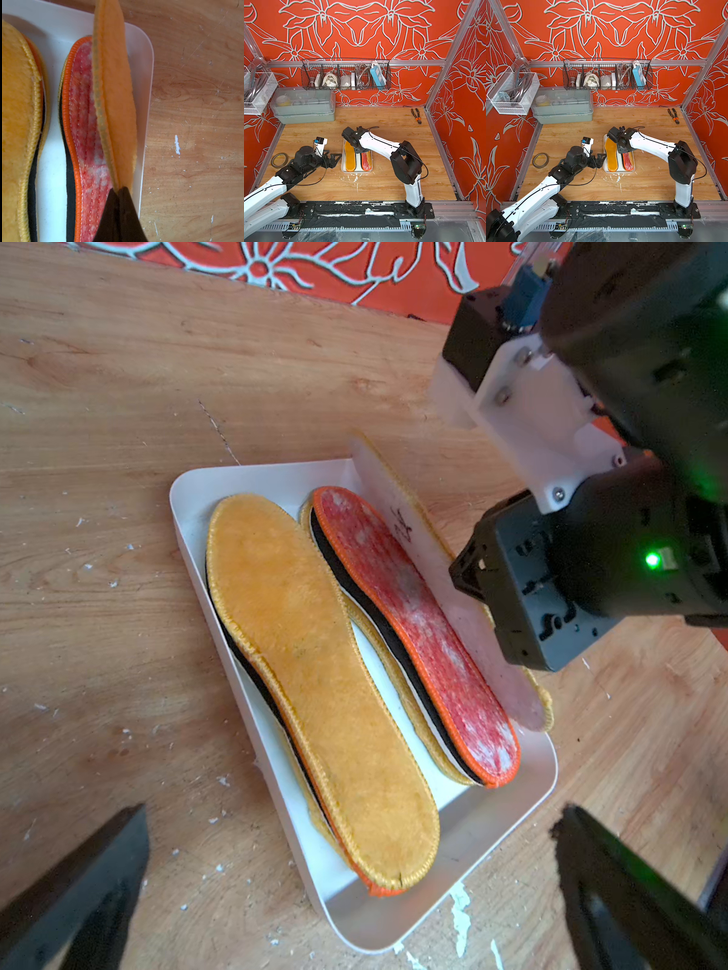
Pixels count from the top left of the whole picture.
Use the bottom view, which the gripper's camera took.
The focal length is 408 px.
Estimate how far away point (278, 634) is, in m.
0.237
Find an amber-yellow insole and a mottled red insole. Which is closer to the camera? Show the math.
Amber-yellow insole: at (312, 671), depth ≈ 23.4 cm
Mottled red insole: at (414, 626), depth ≈ 29.3 cm
Comparison: 23.4 < 29.3
Answer: amber-yellow insole
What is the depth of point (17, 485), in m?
0.250
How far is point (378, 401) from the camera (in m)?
0.476
